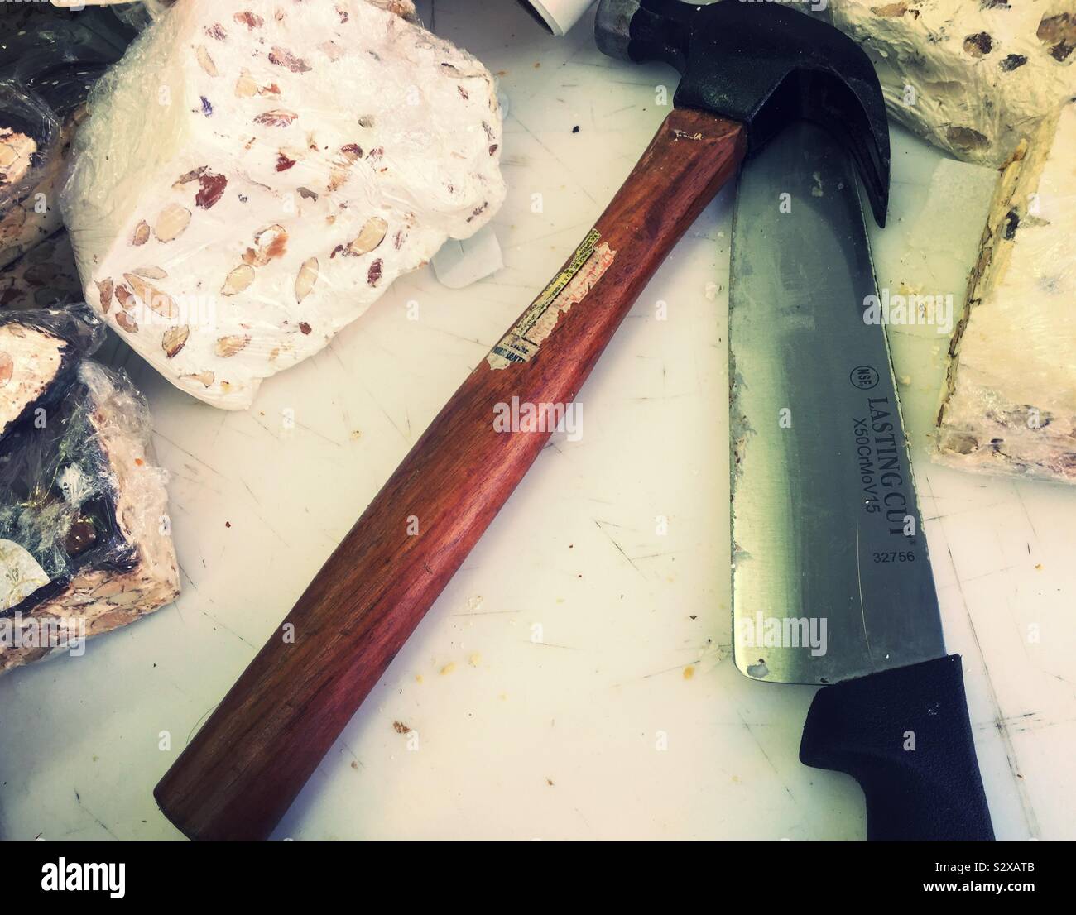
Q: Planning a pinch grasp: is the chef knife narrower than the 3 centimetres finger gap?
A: no
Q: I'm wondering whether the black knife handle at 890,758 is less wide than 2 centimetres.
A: no
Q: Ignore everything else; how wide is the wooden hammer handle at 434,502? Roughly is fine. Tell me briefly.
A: Just about 3 centimetres.
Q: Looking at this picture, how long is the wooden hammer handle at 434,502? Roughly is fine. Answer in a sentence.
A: I'd guess 27 centimetres.
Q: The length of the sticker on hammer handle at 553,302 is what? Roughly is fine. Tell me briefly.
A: Best guess, 5 centimetres.
